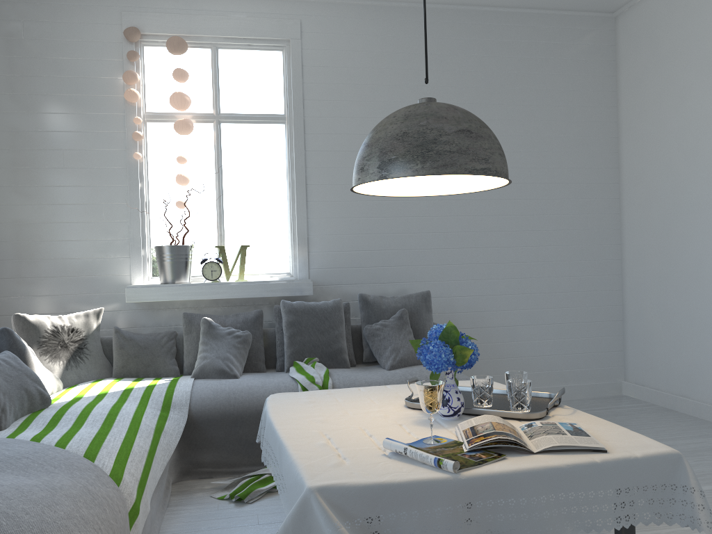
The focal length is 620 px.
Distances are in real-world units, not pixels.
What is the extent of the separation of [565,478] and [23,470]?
80.2 inches

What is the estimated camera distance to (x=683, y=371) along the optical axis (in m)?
5.20

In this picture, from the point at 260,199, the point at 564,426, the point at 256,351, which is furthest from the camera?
the point at 260,199

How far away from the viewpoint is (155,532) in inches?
117

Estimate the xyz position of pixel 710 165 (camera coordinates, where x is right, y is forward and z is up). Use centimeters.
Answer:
(277, 482, 88)

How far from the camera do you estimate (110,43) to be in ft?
16.7

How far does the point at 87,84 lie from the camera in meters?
5.05

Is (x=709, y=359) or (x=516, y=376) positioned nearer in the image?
(x=516, y=376)

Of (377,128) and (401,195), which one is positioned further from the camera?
(401,195)

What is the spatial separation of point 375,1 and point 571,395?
4.05 m

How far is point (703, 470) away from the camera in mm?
3754

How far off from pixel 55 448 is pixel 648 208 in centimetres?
507

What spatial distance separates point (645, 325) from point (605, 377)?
649mm

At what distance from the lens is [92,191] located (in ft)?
16.6

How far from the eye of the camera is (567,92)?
5867 mm

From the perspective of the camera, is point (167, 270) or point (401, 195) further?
point (167, 270)

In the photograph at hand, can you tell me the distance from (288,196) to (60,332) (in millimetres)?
2132

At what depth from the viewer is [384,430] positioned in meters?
2.20

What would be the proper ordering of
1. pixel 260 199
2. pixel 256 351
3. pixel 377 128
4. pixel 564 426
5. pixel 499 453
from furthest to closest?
pixel 260 199
pixel 256 351
pixel 377 128
pixel 564 426
pixel 499 453

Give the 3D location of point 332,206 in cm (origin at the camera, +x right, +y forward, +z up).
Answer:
(-21, 545, 63)

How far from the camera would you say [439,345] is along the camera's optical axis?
2245 mm

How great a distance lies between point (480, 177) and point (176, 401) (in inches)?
98.9

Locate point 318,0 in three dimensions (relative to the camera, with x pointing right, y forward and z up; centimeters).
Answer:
(-33, 539, 243)
